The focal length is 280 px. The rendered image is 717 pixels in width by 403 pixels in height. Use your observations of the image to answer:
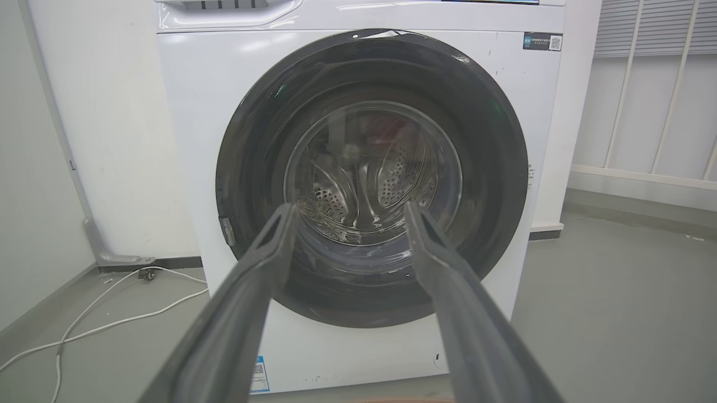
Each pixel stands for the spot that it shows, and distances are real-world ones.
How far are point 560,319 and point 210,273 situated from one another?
0.965 m

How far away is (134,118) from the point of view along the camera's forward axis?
92.7cm

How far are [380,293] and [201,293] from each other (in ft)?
2.522

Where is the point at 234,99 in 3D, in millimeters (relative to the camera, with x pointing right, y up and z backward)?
(-179, 138, -402)

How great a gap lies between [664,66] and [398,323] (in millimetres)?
1889

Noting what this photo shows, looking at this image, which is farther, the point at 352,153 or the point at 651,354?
the point at 651,354

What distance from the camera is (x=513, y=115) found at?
0.412 meters

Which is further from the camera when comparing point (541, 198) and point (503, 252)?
point (541, 198)

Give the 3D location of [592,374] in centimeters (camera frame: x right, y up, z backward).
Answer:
(57.7, -44.2, -64.8)

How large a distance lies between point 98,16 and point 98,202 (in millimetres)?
639

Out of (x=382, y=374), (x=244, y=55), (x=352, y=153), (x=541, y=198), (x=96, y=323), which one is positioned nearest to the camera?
(x=244, y=55)

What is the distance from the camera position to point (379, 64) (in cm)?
38.0

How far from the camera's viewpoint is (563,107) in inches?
42.54

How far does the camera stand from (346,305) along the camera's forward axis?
511 mm

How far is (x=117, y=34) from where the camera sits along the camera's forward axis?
0.835 metres

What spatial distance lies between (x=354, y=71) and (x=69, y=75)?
1070mm

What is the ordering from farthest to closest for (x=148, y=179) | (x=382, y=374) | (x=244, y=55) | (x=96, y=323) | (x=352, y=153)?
1. (x=148, y=179)
2. (x=96, y=323)
3. (x=382, y=374)
4. (x=352, y=153)
5. (x=244, y=55)

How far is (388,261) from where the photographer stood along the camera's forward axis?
1.787 ft

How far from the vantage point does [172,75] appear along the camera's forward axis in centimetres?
38.0

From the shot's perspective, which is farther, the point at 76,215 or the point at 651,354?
the point at 76,215

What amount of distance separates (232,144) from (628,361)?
1.047 metres

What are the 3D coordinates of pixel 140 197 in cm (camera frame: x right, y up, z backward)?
(-81.3, -1.3, -102.3)

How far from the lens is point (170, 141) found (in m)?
0.951
